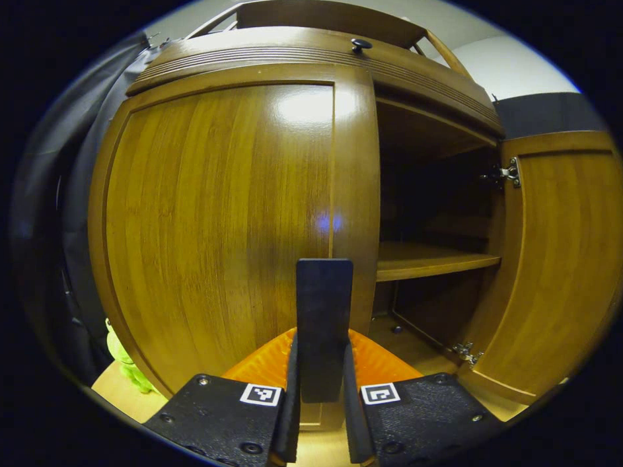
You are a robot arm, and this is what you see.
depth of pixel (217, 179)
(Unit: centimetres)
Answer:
Approximately 13.4cm.
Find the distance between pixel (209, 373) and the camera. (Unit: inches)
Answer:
Depth: 5.6in.
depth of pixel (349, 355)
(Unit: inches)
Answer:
Roughly 3.8in.
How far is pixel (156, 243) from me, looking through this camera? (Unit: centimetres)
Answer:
12.9cm, roughly.
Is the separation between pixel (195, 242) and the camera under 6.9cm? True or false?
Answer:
false
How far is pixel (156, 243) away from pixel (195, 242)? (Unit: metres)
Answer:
0.036m
